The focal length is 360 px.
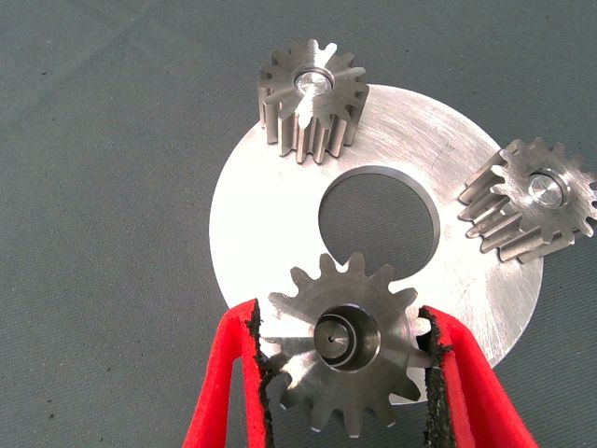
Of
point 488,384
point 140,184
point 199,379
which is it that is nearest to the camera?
point 488,384

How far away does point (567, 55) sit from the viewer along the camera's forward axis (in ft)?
0.627

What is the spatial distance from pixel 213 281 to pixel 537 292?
0.128 metres

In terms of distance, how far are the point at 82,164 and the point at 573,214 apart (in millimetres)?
191

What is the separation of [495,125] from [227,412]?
17.1 cm

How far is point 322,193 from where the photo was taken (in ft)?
0.493

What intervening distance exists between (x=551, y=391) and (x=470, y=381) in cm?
9.1

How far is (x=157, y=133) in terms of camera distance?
0.161 metres

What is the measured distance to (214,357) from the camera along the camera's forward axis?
0.074 meters

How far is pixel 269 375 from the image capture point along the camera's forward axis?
7.8 cm

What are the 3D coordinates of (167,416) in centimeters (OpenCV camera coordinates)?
(-4.8, 6.6, 12.6)

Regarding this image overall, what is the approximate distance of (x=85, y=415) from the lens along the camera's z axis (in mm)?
124

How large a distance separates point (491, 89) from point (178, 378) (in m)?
0.193

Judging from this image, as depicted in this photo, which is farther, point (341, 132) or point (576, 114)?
point (576, 114)

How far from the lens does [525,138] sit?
0.172m

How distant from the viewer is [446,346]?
0.079m

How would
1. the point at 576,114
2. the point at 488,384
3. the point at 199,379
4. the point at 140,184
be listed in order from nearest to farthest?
the point at 488,384 < the point at 199,379 < the point at 140,184 < the point at 576,114

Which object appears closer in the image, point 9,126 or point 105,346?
point 105,346

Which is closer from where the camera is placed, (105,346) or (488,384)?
(488,384)

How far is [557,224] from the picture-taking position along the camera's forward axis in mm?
123

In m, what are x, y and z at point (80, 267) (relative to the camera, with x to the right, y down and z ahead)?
(-0.087, 0.015, 0.140)

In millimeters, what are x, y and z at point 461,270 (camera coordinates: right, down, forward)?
(62, 17, 143)

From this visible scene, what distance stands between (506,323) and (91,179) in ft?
0.581
